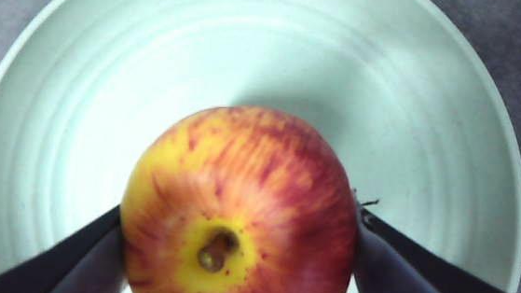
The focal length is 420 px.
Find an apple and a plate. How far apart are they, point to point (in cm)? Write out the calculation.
Apple: at (239, 216), depth ≈ 10.1 cm
Plate: at (195, 21), depth ≈ 17.4 cm
Difference in the image plane ≈ 6.8 cm
Depth difference = 17.4 − 10.1 = 7.3 cm
Total distance = √(difference in the image plane² + depth difference²) = √(6.8² + 7.3²) = 10.0 cm
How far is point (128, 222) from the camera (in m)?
0.110
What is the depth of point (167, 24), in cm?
17.3
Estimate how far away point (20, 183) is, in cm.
16.8
